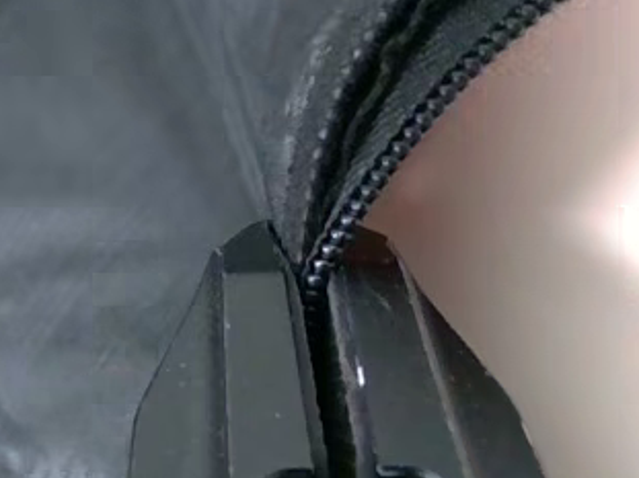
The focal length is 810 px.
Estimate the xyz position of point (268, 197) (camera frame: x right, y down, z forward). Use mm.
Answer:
(-6, -5, 98)

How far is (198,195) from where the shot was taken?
111mm

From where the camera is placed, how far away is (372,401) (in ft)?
0.222

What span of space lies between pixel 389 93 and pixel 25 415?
0.070 meters

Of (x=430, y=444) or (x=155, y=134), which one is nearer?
(x=430, y=444)

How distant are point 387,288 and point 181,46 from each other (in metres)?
0.060

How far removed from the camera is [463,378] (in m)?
0.070

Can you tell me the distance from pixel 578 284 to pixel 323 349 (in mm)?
38

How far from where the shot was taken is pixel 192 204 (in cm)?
11.1

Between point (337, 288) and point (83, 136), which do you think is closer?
point (337, 288)

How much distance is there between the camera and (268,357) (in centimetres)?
6.9

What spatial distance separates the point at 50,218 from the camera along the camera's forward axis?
0.388ft

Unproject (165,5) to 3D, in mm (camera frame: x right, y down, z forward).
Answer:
(-24, -37, 122)

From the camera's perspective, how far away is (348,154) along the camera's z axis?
0.259 ft

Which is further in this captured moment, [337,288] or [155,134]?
[155,134]

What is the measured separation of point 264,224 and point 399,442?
0.095 feet

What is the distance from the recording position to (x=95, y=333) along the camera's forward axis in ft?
0.365

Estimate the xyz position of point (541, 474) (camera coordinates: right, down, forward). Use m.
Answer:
(0.016, 0.018, 0.065)

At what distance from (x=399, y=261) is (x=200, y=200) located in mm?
40

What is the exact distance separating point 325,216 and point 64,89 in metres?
0.065

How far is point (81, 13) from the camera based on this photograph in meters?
0.127
